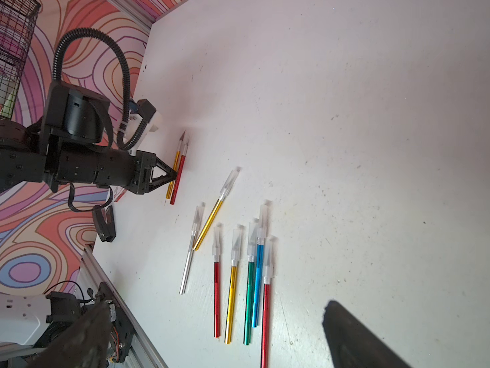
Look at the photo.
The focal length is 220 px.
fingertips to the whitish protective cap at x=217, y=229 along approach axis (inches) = 9
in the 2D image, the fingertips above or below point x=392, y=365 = above
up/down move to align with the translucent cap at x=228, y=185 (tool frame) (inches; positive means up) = -3
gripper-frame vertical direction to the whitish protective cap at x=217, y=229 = down
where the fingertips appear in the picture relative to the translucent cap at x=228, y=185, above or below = below
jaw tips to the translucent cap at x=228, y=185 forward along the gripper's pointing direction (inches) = 10
